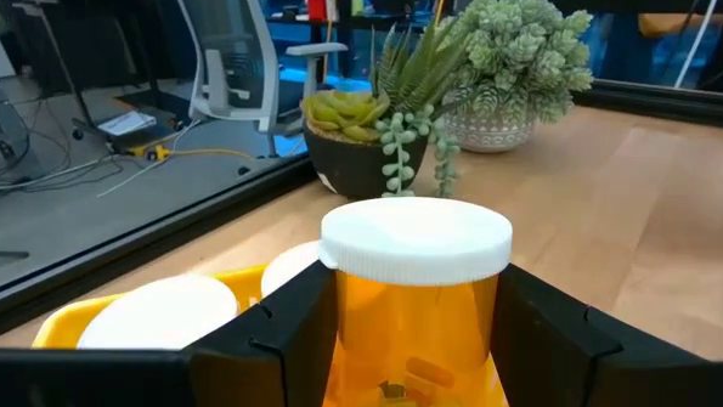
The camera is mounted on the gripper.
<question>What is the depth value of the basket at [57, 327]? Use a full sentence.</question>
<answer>Judging by eye, the basket at [57, 327] is 13.3 centimeters from the camera.</answer>
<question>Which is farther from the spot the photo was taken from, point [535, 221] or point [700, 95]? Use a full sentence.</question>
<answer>Between point [535, 221] and point [700, 95], the one lying at greater depth is point [700, 95].</answer>
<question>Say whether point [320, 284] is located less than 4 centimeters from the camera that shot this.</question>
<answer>no</answer>
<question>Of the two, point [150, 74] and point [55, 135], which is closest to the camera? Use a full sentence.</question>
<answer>From the camera's viewpoint, the closer of point [150, 74] and point [55, 135] is point [55, 135].</answer>
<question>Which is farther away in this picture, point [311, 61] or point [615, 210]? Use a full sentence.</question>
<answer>Comparing how far point [311, 61] and point [615, 210] are from the camera, the farther is point [311, 61].</answer>
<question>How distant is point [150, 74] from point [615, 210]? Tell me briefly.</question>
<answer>Straight-line distance, point [615, 210] to point [150, 74]: 390.6 centimeters.</answer>
